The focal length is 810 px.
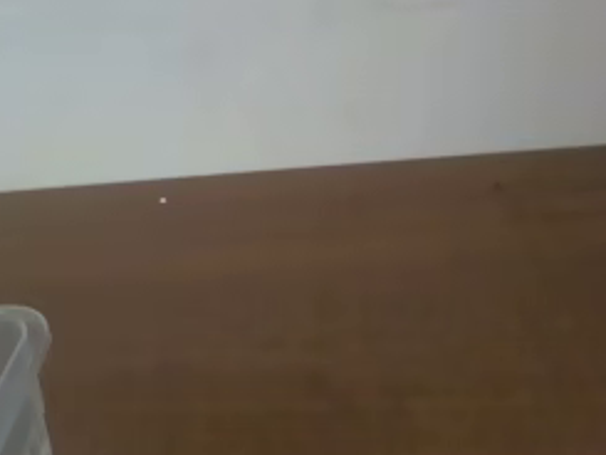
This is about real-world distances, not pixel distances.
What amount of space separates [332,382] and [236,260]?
14.3 centimetres

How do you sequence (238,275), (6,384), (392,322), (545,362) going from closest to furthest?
(6,384), (545,362), (392,322), (238,275)

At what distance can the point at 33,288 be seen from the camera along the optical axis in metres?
0.503

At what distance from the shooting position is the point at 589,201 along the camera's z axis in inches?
21.90

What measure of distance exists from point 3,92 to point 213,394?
35.8cm

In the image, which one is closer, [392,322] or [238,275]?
[392,322]

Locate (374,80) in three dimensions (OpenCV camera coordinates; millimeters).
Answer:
(51, -110, 626)

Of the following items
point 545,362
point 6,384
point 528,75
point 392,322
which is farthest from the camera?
point 528,75

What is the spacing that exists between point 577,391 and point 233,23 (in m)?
0.362

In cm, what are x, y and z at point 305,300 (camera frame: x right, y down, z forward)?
(0.0, 4.2, 46.6)

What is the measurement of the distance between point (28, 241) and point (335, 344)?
263mm

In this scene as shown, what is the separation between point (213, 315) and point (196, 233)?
0.109m

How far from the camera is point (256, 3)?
600 millimetres

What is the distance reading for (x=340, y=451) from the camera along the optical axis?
0.353 meters

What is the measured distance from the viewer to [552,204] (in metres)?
0.557

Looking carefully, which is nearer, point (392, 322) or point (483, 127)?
point (392, 322)

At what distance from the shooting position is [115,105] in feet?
2.065

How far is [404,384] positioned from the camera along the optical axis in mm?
393

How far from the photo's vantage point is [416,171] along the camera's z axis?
621 millimetres

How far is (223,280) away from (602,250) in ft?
0.723

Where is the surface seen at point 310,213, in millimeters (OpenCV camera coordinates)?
(3, -9, 569)

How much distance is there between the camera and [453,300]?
457mm

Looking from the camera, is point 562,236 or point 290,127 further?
point 290,127
